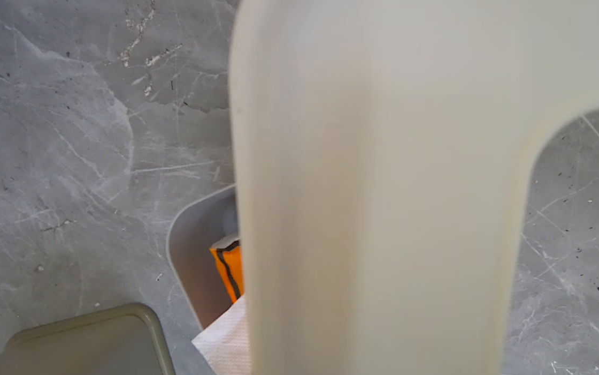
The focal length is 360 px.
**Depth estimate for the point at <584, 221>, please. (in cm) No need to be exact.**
26 cm

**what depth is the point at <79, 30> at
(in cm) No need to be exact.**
31 cm

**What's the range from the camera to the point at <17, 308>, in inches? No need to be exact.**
13 in

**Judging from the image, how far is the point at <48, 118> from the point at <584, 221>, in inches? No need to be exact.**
17 in

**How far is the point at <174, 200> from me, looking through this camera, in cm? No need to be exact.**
31 cm

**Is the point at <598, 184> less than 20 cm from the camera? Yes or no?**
no

